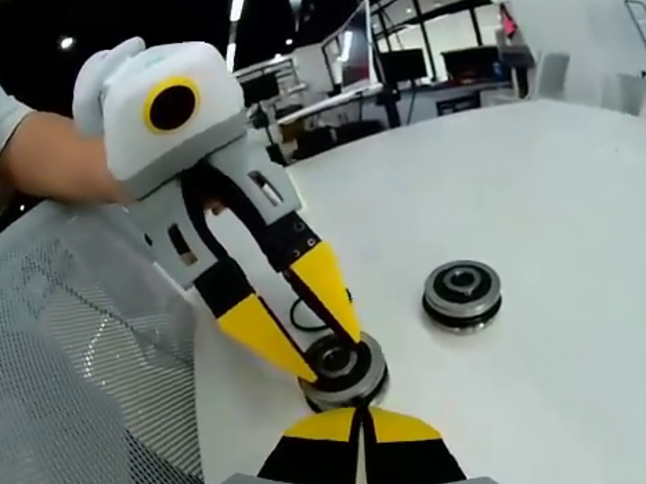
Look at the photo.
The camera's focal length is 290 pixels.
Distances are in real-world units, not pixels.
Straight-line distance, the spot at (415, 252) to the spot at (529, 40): 240 centimetres.
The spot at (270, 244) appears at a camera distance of 14 centimetres.
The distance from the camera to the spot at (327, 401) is 11 centimetres.
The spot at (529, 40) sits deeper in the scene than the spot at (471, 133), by 93 centimetres.
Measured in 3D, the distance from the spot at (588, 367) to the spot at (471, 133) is 49 centimetres.
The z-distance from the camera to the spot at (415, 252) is 21 centimetres.
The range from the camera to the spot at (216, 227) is 42 centimetres.
